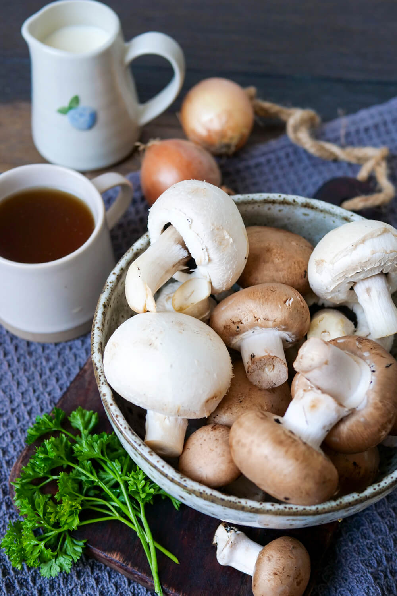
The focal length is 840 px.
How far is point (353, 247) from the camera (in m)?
0.40
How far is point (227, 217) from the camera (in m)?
0.41
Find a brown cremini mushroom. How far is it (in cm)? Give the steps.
Location: (286, 454)
Edges: (234, 423), (336, 486)
Size in the image = √((336 − 234)² + (486 − 423)²) = 120 px
True size ≈ 5.2 cm
Distance from the camera = focal length × true size / size in the image = 840 × 5.2 / 120 = 36.4 cm
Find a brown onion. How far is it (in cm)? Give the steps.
Location: (175, 166)
Edges: (140, 172), (214, 159)
Size in the image = √((214 − 140)² + (172 − 159)²) = 75 px
True size ≈ 4.9 cm
Distance from the camera = focal length × true size / size in the image = 840 × 4.9 / 75 = 54.9 cm
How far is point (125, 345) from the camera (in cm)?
38.9
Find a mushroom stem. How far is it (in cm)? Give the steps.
Location: (155, 269)
Edges: (130, 307), (179, 233)
Size in the image = √((179 − 130)² + (307 − 233)²) = 89 px
True size ≈ 4.3 cm
Distance from the camera = focal length × true size / size in the image = 840 × 4.3 / 89 = 40.6 cm
